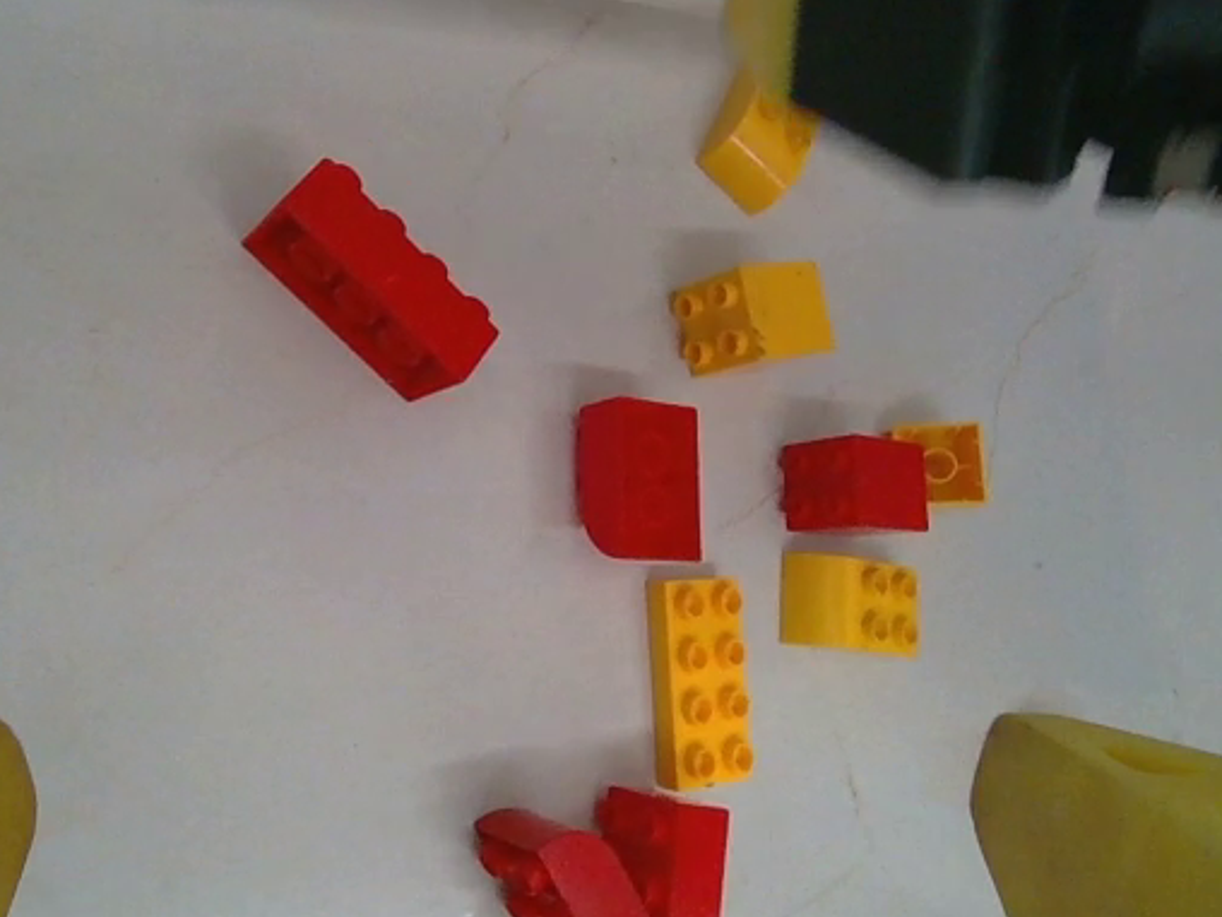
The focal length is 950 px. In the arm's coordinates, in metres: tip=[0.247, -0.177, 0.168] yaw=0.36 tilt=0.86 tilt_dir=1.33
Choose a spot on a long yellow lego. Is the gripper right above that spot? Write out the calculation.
Long yellow lego: pixel (693, 614)
Going straight down, the gripper lands at: (142, 692)
Error right in the image ≈ 0.164 m
Error up in the image ≈ 0.017 m
Image right, in the arm's axes = (cos(yaw), sin(yaw)) = (cos(0.36), sin(0.36)) = (0.936, 0.352)
Image up, in the arm's axes = (-sin(yaw), cos(yaw)) = (-0.352, 0.936)
Move = error right · image right + error up · image up = 0.164 · (0.936, 0.352) + 0.017 · (-0.352, 0.936) = (0.148, 0.074) m
New position = tip + move = (0.247, -0.177) + (0.148, 0.074) = (0.395, -0.103) m
Distance to move = √(0.148² + 0.074²) = 0.165 m
Lined up (within 0.02 m)? 0.165 ≥ 0.02, so no
